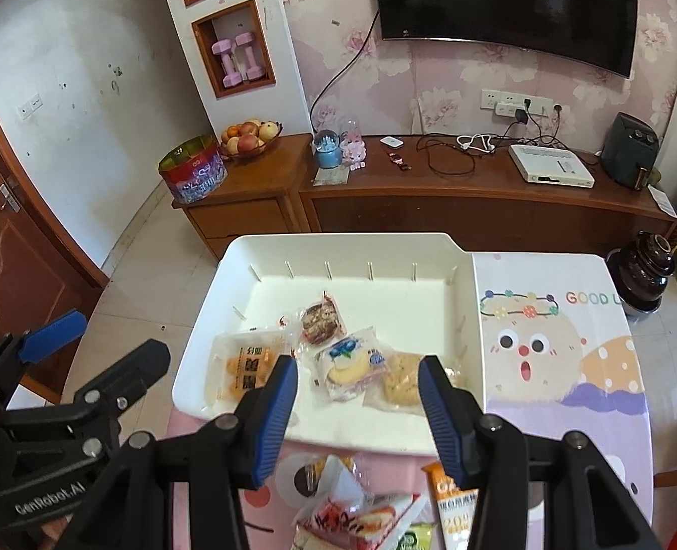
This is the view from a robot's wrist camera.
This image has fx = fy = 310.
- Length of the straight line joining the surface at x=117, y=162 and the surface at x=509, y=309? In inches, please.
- 92.9 in.
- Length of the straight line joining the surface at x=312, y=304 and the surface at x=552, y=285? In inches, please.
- 13.6 in.
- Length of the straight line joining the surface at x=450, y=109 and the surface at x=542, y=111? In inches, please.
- 16.9 in.
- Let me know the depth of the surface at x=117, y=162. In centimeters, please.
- 164.5 cm.
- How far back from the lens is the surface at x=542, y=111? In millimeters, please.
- 980 mm.
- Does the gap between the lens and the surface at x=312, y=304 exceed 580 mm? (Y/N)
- N.
